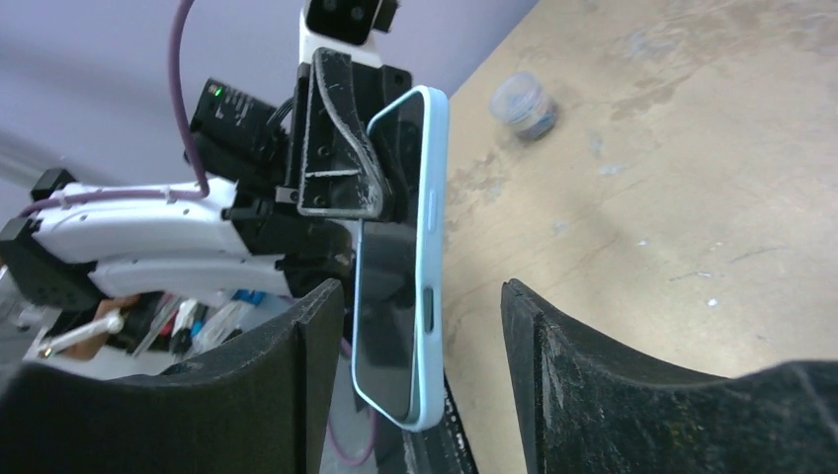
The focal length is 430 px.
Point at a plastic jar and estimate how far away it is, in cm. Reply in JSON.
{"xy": [522, 106], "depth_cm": 45.2}
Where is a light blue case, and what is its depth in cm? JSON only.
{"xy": [429, 377], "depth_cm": 17.4}
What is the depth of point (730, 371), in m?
0.270
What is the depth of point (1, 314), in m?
0.948
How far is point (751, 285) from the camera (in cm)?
28.1
